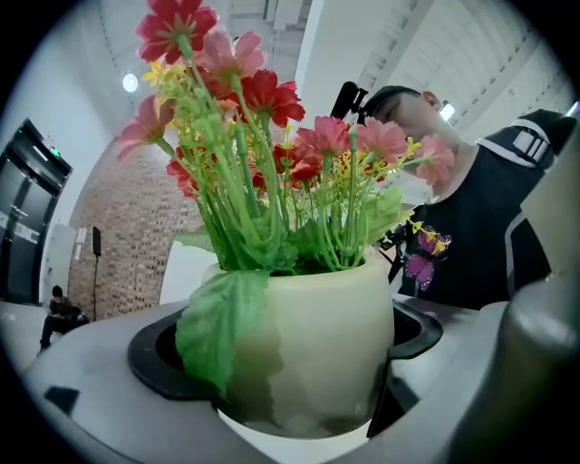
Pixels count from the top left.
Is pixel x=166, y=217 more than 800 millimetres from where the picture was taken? yes
